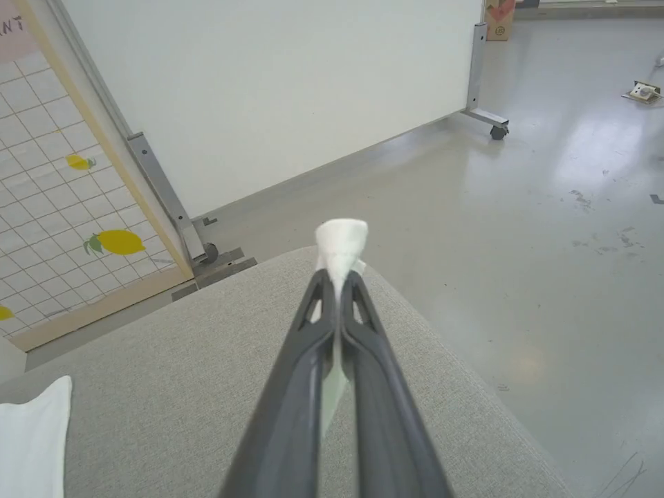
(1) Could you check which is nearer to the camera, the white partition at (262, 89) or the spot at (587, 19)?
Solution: the white partition at (262, 89)
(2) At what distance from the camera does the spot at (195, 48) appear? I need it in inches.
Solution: 31.4 inches
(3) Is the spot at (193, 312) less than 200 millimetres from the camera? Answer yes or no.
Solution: no
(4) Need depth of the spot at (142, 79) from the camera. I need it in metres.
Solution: 0.784 metres
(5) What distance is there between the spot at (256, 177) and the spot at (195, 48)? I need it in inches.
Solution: 15.1 inches
